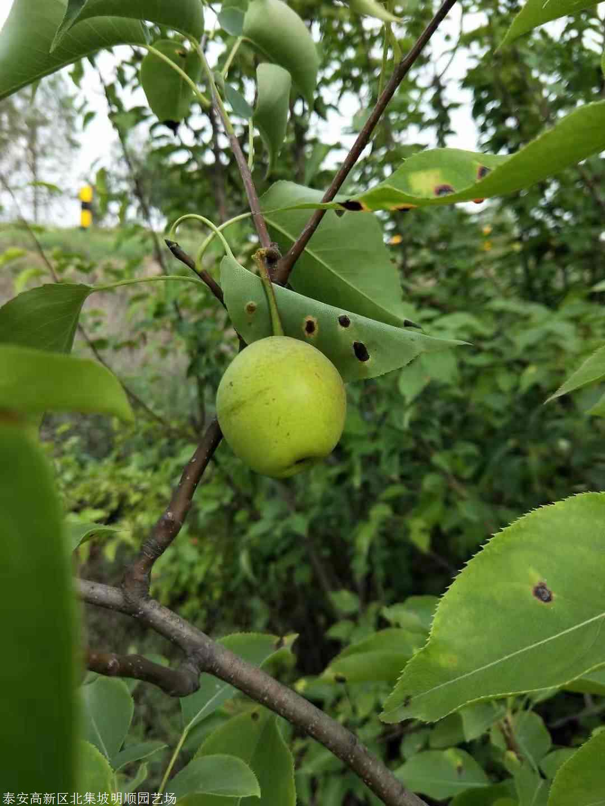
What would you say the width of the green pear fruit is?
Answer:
Around 4.5 centimetres across.
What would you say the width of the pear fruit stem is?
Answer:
Around 0.3 centimetres across.
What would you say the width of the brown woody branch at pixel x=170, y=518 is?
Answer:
Around 0.7 centimetres across.
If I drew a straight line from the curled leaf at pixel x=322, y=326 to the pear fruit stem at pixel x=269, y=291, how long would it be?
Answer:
2.2 centimetres
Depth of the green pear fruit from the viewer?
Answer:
Depth: 24.6 centimetres.
